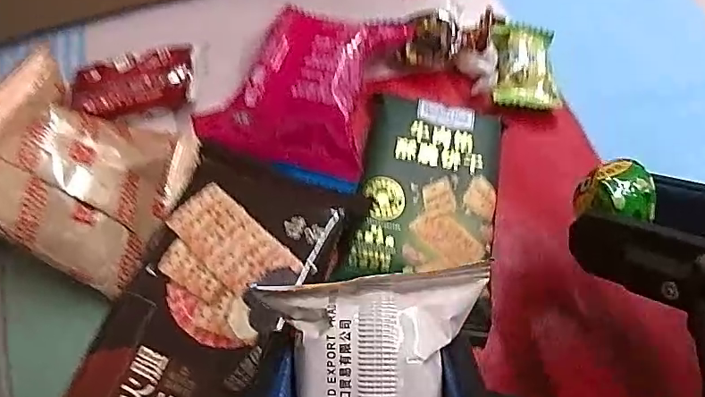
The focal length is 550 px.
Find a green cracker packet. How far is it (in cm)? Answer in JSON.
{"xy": [434, 156], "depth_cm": 18.5}
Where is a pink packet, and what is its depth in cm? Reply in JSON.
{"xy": [295, 108], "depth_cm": 17.9}
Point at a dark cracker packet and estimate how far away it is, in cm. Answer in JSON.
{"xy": [172, 358], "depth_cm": 14.0}
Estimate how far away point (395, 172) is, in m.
0.181
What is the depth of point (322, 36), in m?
0.186
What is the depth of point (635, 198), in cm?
14.9
